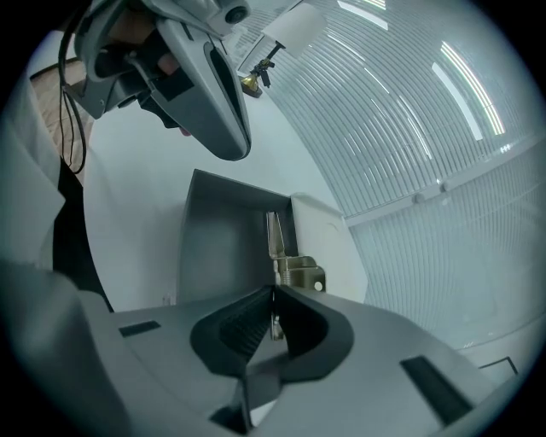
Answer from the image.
Prompt: Which is nearer to the camera, would you say: the spot at (x=366, y=276) or the open grey container at (x=217, y=248)?
Response: The open grey container at (x=217, y=248).

Prompt: Can you estimate how far the open grey container at (x=217, y=248) is from the spot at (x=332, y=194)? Write numbers in words.
Response: Forty-seven centimetres.

Prompt: How far is the spot at (x=325, y=265) away from the spot at (x=313, y=141)? Write numbers in words.
Response: Forty-nine centimetres.

